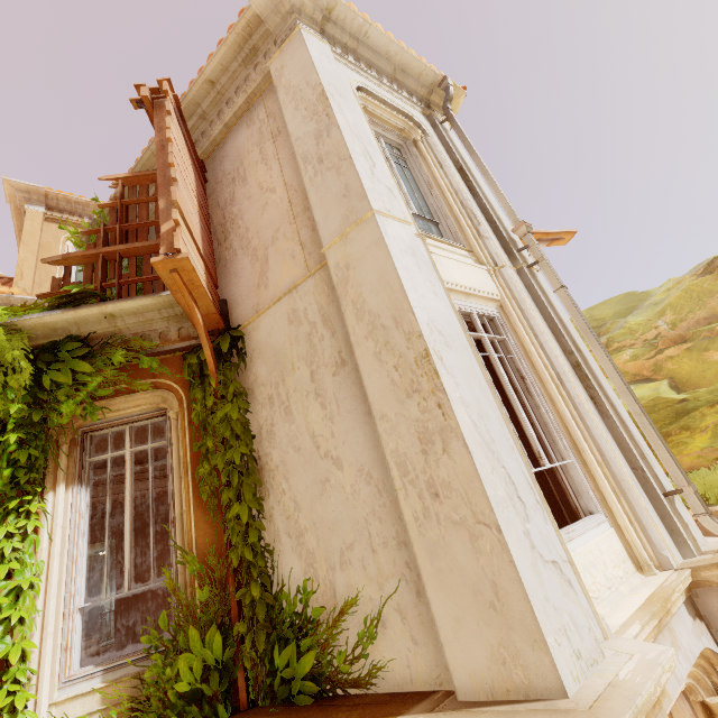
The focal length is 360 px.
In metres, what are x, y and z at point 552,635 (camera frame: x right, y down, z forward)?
(1.15, 1.64, 2.13)

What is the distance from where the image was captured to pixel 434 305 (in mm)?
3314

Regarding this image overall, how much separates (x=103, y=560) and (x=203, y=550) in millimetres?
22479

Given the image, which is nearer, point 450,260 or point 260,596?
point 260,596

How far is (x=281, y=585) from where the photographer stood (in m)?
3.49

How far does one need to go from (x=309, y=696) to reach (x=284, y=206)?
519 cm

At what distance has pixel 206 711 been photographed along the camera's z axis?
3.16m

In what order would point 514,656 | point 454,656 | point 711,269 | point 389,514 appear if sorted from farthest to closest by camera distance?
point 711,269 → point 389,514 → point 454,656 → point 514,656

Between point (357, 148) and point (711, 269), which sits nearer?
point (357, 148)

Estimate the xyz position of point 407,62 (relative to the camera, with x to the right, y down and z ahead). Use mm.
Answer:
(875, -5318, 6434)

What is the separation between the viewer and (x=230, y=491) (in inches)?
152

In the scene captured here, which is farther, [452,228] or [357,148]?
[452,228]

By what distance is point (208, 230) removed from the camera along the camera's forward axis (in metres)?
5.54

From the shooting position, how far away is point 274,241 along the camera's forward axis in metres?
4.77

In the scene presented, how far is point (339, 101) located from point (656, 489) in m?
5.89

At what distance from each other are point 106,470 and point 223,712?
6643 millimetres

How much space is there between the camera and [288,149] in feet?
16.5

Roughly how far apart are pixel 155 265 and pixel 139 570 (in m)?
12.4

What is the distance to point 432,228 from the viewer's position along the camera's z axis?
5543 mm

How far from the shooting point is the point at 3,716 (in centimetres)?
314

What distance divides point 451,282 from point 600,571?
322 cm

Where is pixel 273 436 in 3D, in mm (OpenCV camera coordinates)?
(-952, 865, 3982)

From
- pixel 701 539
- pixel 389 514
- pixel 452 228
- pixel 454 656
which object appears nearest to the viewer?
pixel 454 656
